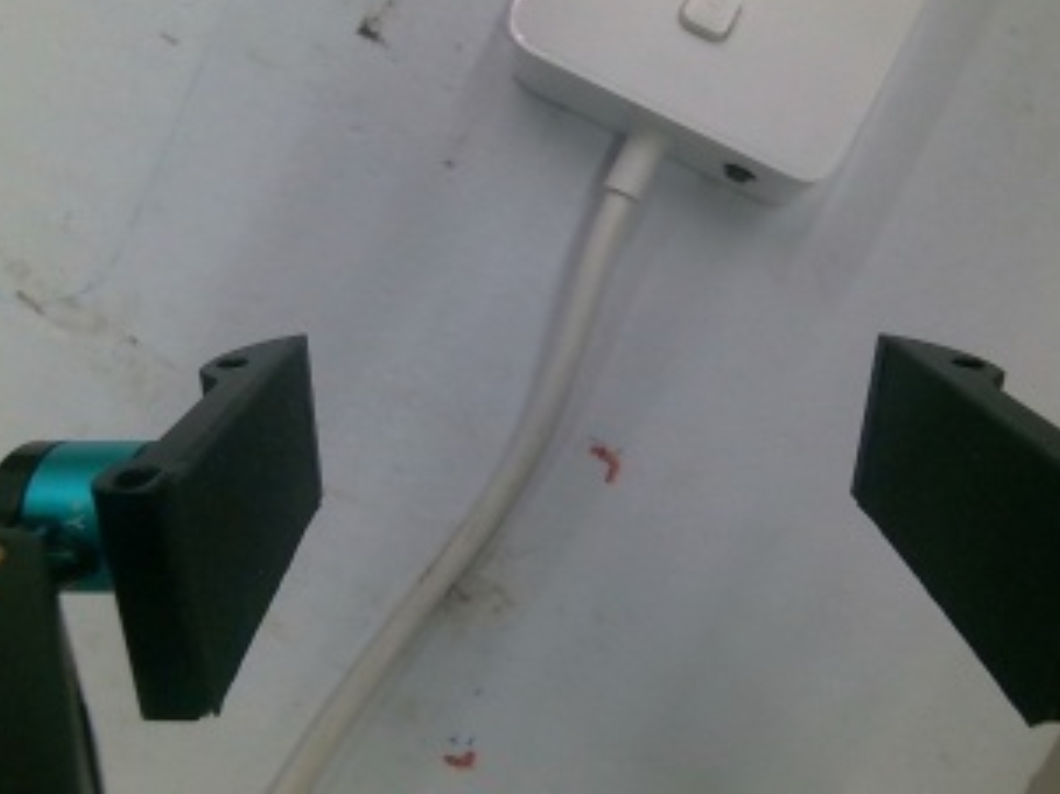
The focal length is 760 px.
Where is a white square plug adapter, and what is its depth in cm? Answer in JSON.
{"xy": [729, 50], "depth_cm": 17.6}
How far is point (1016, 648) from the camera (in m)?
0.079
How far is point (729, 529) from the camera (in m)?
0.211
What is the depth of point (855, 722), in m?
0.211
